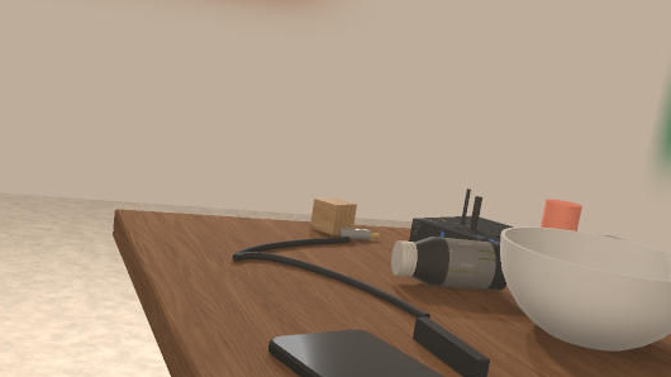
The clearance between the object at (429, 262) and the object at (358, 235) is 13 centimetres.
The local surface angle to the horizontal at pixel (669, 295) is 83 deg.
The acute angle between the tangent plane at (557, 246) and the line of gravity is 12 deg.
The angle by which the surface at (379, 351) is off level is 0 deg.
